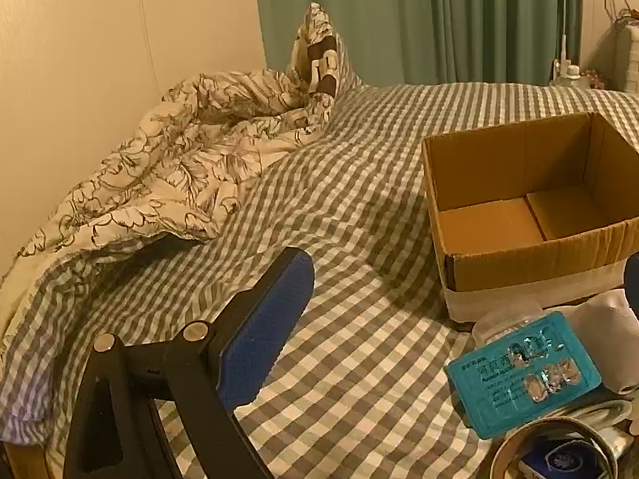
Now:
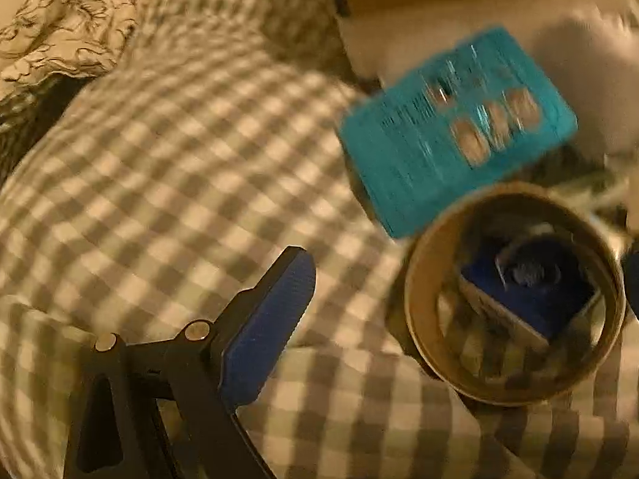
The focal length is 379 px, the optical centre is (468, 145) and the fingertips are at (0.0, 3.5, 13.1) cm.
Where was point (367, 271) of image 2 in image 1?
[467, 458]
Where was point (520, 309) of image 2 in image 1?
out of view
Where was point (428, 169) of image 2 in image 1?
[507, 401]
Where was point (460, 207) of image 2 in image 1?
[525, 426]
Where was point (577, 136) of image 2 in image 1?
[601, 384]
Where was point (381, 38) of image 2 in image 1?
[474, 303]
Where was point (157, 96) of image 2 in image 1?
[315, 333]
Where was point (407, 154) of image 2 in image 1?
[494, 391]
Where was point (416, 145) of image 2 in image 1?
[501, 386]
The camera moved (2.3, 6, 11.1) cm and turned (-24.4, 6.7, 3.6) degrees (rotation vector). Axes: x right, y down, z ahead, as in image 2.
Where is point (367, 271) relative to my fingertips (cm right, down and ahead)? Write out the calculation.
In image 1: (467, 458)
Lens distortion: too large to triangulate
Depth by eye ≈ 14.1 cm
Right of the camera ≈ -4.0 cm
Down from the camera ≈ 5.0 cm
Offset = (right, down, depth) - fingertips = (-4.0, 5.0, 14.1) - (0.0, 3.5, 13.1) = (-4.0, 1.5, 1.0) cm
Between the fingers? no
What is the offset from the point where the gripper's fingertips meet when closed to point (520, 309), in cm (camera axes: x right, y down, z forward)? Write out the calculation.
In image 1: out of view, so can't triangulate
Depth by eye ≈ 14.2 cm
Right of the camera ≈ 2.1 cm
Down from the camera ≈ 6.6 cm
Offset = (right, down, depth) - fingertips = (2.1, 6.6, 14.2) - (0.0, 3.5, 13.1) = (2.1, 3.1, 1.1) cm
Between the fingers? no
